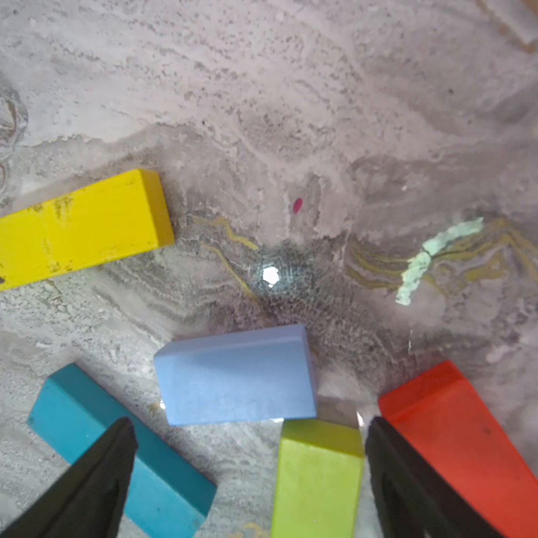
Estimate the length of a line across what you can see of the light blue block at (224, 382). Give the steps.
True size ≈ 6.0 cm
Edges: (161, 391), (312, 370)
Apparent size = √((312 − 161)² + (391 − 370)²) = 152 px
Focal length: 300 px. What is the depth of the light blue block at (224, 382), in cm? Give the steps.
Depth = focal length × true size ÷ apparent size = 300 × 6.0 ÷ 152 = 11.8 cm
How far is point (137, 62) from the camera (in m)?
0.121
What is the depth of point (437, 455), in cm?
10.1
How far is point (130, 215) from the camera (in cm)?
11.5
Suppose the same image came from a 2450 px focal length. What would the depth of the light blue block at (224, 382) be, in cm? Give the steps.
Depth = focal length × true size ÷ apparent size = 2450 × 6.0 ÷ 152 = 96.7 cm
